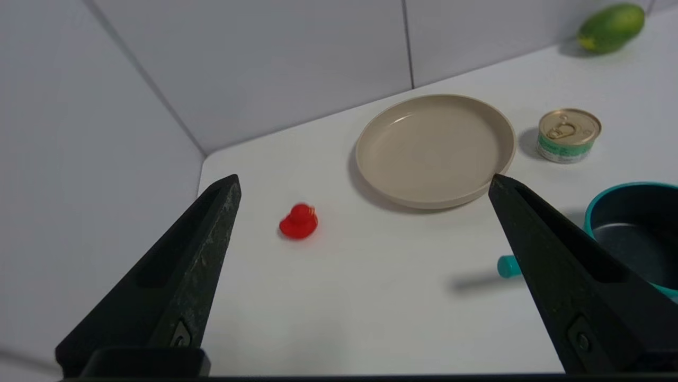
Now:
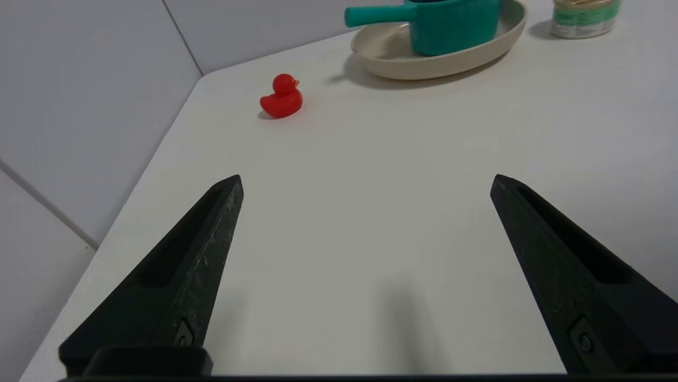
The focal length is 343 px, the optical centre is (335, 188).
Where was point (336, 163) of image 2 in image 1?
[358, 307]
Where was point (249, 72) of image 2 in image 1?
[254, 160]
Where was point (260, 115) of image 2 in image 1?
[279, 234]
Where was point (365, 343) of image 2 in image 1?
out of view
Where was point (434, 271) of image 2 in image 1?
out of view
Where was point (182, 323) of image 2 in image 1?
on the gripper
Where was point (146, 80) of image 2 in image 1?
[163, 197]
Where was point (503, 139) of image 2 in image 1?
[499, 294]
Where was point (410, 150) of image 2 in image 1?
[422, 299]
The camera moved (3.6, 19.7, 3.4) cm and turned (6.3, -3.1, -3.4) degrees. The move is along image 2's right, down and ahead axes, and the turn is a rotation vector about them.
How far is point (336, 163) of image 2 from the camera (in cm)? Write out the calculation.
Match in image 1: (358, 307)
Lens distortion: small
Without the rotation = (358, 307) rotated by (-6.3, 3.1, 3.4) degrees = (370, 354)
Parallax in y = 354 - 163 = 191 px
Pixels from centre = 354 - 188 = 166 px
Depth = (focal length × move down - pixels from centre × move ahead) / parallax = (343 × 19.7 - 166 × 3.4) / 191 = (6757.1 - 564.4) / 191 = 6192.7 / 191 = 32.4 cm
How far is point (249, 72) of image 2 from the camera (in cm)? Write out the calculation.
Match in image 1: (254, 160)
Lens distortion: small
Without the rotation = (254, 160) rotated by (-6.3, 3.1, 3.4) degrees = (274, 194)
Parallax in y = 194 - 72 = 122 px
Pixels from centre = 194 - 188 = 6 px
Depth = (focal length × move down - pixels from centre × move ahead) / parallax = (343 × 19.7 - 6 × 3.4) / 122 = (6757.1 - 20.4) / 122 = 6736.7 / 122 = 55.2 cm
